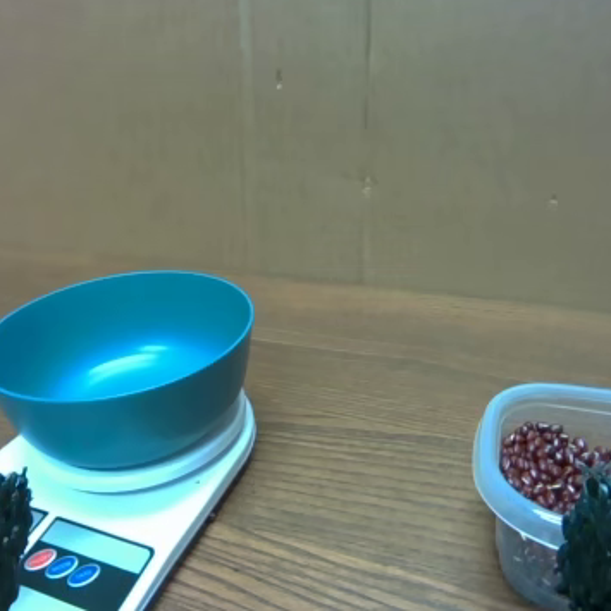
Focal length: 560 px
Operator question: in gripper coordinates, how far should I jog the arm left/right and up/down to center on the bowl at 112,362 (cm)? 14.7 left, 14.7 down
